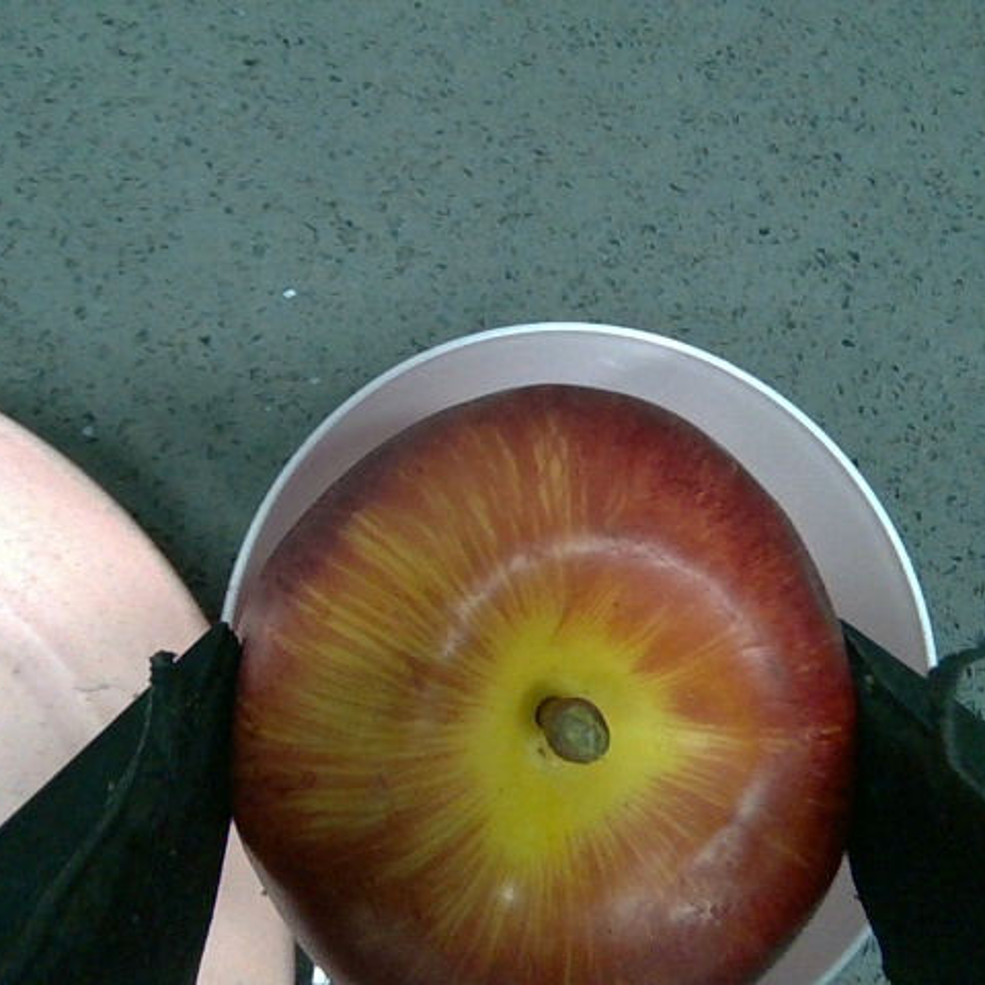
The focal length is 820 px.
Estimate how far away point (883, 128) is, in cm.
23.0
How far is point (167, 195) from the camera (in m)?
0.198
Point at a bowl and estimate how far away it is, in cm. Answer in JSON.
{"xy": [842, 522], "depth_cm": 14.5}
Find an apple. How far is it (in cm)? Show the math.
Position in the image: (544, 723)
Edges: (239, 685), (850, 685)
Size in pixels = 850 - 239 = 611 px
Physical size ≈ 6.5 cm
Depth = focal length × physical size / size in pixels = 820 × 6.5 / 611 = 8.7 cm
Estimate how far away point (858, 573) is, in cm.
14.3
